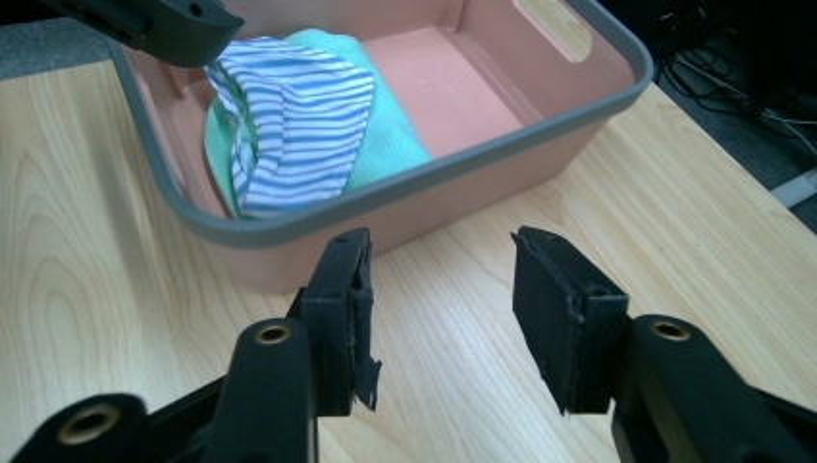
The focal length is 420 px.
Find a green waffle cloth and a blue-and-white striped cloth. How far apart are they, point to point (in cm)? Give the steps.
Green waffle cloth: at (392, 151), depth: about 26.1 cm
Blue-and-white striped cloth: at (293, 91), depth: about 27.1 cm
Gap across the image: about 7.6 cm
Depth gap = 27.1 - 26.1 = 1.0 cm
Distance = sqrt(gap across the image^2 + depth gap^2) = sqrt(7.6^2 + 1.0^2) = 7.7 cm
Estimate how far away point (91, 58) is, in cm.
116.4
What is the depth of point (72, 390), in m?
0.20
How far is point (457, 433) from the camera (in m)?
0.21
